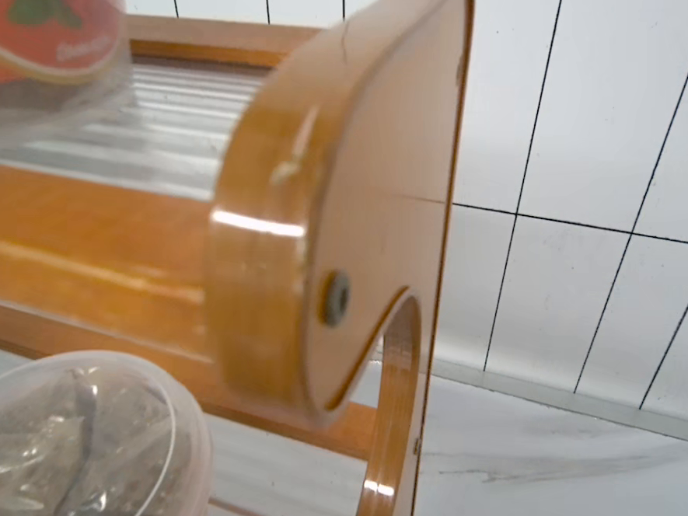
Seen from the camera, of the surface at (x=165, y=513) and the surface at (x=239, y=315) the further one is the surface at (x=165, y=513).
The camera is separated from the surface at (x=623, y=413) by 42.5 centimetres.
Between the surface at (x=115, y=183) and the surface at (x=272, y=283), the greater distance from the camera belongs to the surface at (x=115, y=183).
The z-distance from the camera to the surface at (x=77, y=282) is 6.2 centimetres.
